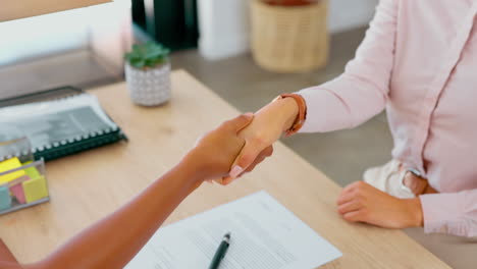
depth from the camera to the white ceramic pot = 1.7 m
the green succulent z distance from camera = 1.7 m
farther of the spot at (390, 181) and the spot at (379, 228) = The spot at (390, 181)
